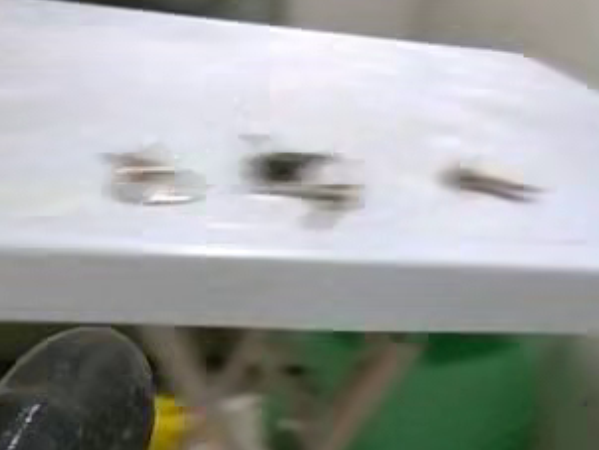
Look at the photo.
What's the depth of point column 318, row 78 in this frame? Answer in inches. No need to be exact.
Roughly 34 in.
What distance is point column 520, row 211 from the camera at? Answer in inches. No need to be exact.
Close to 21 in.
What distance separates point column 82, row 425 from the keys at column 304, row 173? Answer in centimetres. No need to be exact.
They're about 47 cm apart.
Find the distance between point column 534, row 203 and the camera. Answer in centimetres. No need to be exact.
Its depth is about 55 cm.
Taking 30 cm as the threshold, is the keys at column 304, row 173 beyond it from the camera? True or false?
true
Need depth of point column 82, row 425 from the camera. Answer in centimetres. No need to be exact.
The depth is 8 cm.
